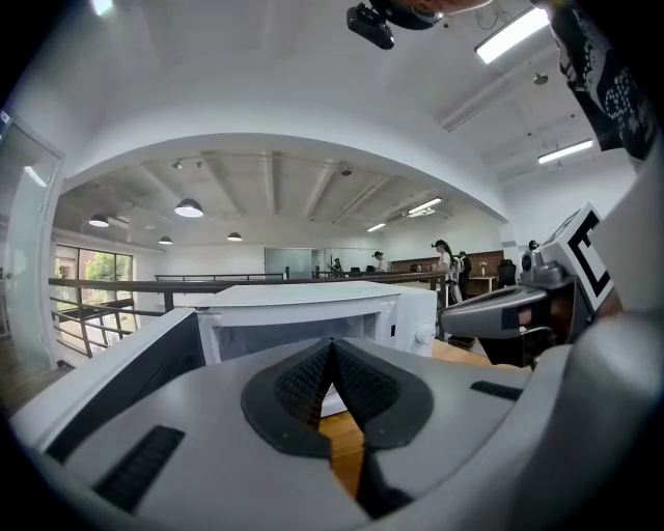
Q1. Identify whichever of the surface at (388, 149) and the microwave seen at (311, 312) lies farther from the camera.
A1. the surface at (388, 149)

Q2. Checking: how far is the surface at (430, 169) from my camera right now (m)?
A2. 1.534 metres

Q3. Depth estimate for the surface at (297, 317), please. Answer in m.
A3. 0.223 metres

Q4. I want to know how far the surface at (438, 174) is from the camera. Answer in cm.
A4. 158.1 centimetres

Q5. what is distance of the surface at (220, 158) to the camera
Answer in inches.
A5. 97.7 inches

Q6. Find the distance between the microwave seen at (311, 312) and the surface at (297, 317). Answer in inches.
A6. 0.9 inches

